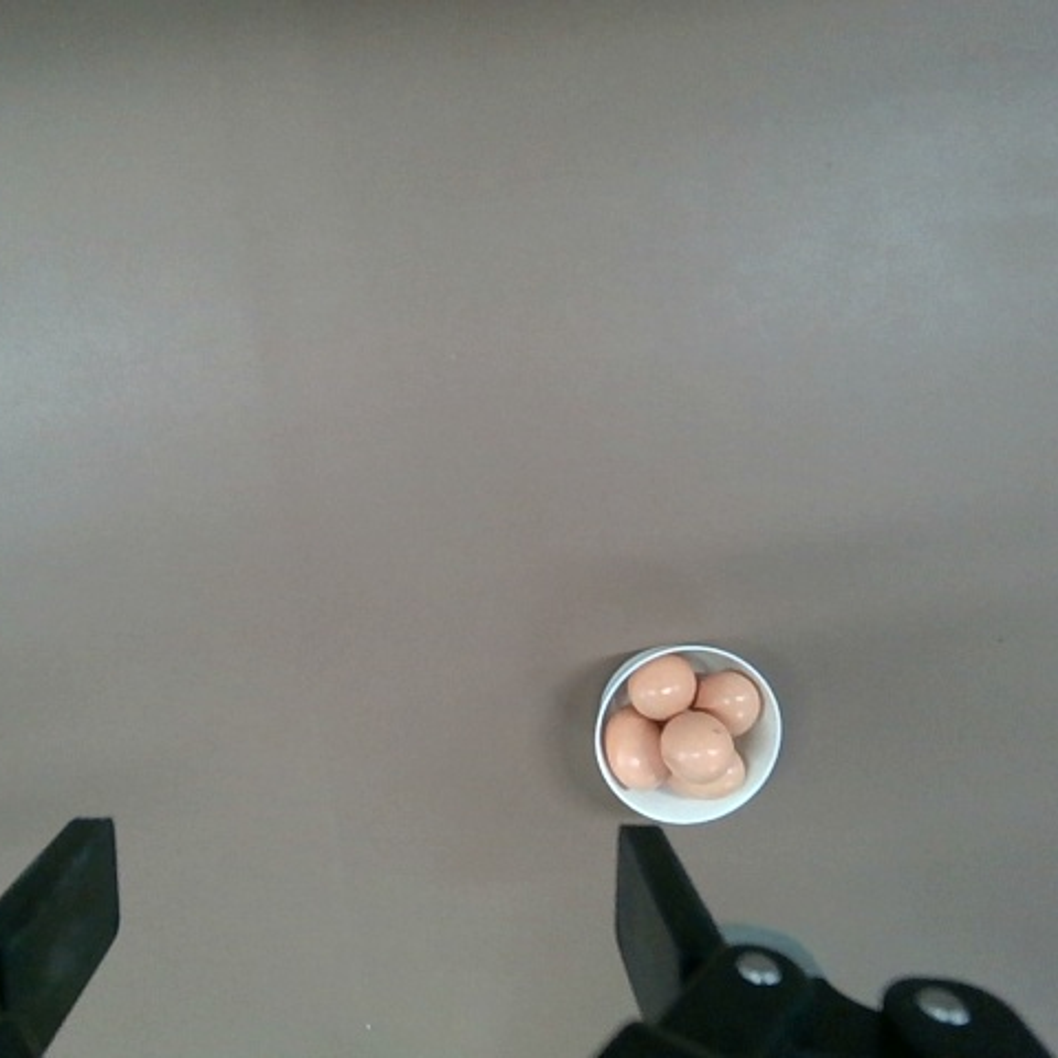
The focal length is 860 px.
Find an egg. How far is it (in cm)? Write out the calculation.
Location: (633, 737)
Endpoints: (625, 707), (642, 787)
Apparent span = √((642 − 625)² + (787 − 707)²) = 82 px
True span ≈ 5.0 cm
Distance = focal length × true span / apparent span = 860 × 5.0 / 82 = 52.4 cm
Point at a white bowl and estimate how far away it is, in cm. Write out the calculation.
Location: (662, 805)
Endpoints: (688, 646), (688, 823)
Apparent span = 823 − 646 = 177 px
True span ≈ 11.3 cm
Distance = focal length × true span / apparent span = 860 × 11.3 / 177 = 54.9 cm
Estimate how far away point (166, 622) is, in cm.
57.3
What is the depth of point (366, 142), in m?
0.529
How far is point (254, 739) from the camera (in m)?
0.584
